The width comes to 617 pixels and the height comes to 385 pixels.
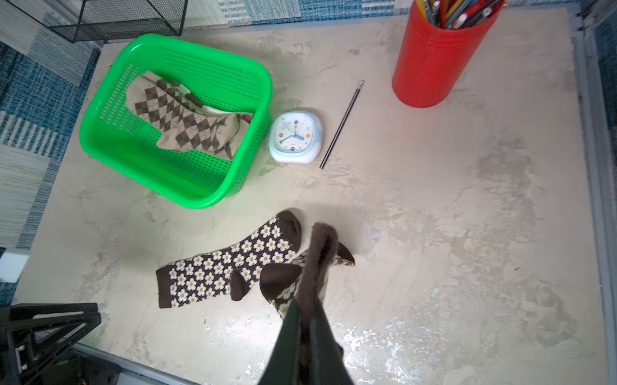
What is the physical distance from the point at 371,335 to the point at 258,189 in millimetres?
311

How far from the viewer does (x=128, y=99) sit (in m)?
0.47

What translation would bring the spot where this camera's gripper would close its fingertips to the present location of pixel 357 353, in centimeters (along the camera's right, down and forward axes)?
(8.4, 19.2, 25.1)

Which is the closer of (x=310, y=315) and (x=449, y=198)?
(x=310, y=315)

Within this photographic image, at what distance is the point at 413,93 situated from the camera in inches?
15.15

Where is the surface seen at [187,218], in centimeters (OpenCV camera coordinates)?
(-24.9, 5.5, 46.0)

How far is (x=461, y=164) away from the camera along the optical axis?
0.37 metres

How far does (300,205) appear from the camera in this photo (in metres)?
0.41

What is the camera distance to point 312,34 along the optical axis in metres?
0.50

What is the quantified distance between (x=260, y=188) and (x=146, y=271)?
29.3 centimetres

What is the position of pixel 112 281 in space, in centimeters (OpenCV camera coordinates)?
(-41.2, 18.2, 46.5)

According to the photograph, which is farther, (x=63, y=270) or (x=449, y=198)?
(x=63, y=270)

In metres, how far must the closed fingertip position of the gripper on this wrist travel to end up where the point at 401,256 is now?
0.32

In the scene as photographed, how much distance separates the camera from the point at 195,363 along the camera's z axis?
0.39m

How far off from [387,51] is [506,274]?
42.9 centimetres

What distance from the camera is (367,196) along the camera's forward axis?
39.4cm

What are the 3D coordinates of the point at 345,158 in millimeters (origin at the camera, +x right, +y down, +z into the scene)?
(78, -58, 417)

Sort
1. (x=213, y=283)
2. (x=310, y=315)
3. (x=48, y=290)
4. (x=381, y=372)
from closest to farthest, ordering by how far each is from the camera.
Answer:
1. (x=310, y=315)
2. (x=381, y=372)
3. (x=213, y=283)
4. (x=48, y=290)

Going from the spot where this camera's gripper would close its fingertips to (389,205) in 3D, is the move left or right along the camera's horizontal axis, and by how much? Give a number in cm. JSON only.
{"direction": "right", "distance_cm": 15.0}

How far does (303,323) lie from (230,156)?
0.38m

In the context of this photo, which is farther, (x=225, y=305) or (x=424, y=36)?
(x=225, y=305)

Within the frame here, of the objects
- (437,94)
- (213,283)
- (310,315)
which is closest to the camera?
(310,315)

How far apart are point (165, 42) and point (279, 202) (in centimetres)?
39.0

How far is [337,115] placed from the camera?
1.441 feet

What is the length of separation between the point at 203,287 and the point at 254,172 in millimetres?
232

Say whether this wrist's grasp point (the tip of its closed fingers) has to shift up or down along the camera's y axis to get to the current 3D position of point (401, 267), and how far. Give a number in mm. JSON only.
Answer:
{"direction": "down", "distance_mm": 67}

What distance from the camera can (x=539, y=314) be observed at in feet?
1.02
